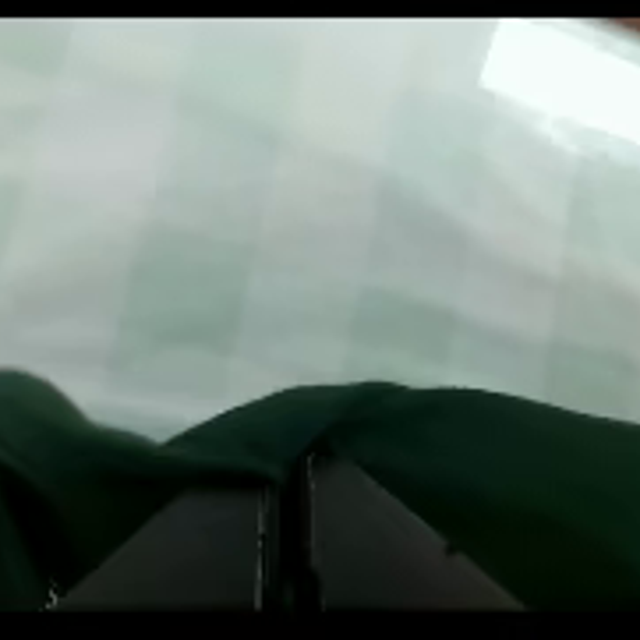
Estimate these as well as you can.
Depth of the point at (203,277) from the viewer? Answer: 28.4 cm
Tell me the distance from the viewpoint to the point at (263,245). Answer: 29.2 cm
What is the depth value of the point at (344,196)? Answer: 30.3 cm
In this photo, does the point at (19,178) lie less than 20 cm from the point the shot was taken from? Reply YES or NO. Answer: NO
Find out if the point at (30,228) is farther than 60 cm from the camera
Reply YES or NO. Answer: NO
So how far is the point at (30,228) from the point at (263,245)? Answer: 7.7 cm
